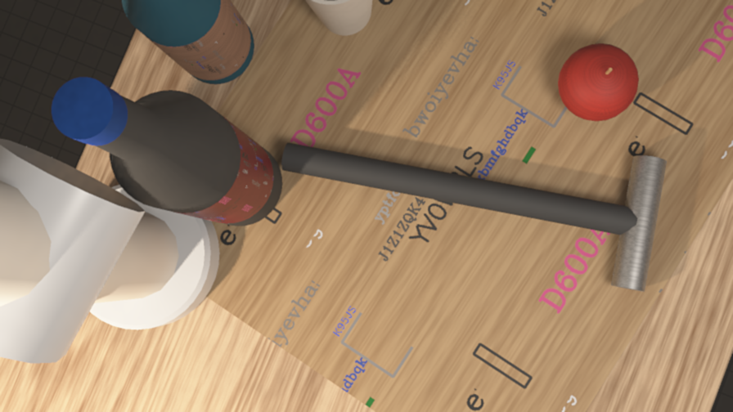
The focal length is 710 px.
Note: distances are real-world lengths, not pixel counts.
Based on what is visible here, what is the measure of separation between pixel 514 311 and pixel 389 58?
0.25 m

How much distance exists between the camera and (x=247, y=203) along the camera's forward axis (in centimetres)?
54.4

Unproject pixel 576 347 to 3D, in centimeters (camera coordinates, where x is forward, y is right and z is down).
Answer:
(60.1, 17.7, 12.0)

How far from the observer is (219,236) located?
2.073ft

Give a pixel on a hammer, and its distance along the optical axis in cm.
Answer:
(511, 199), 59.1 cm

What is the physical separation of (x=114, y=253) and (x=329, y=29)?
0.975 ft

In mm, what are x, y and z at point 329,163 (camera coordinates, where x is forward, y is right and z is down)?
(605, -32, -36)

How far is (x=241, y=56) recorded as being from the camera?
2.025 ft

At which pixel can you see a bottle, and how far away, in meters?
(173, 151), 0.407 meters

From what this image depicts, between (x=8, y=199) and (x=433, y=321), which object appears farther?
(x=433, y=321)

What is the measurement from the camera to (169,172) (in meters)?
0.41

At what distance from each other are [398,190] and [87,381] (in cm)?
32.2

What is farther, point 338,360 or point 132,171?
point 338,360

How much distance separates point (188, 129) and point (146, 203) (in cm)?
6.1

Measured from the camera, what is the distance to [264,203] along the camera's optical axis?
58.8 centimetres

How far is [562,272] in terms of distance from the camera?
1.994 ft

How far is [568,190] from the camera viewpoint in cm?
61.3

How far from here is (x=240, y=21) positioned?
1.960 ft
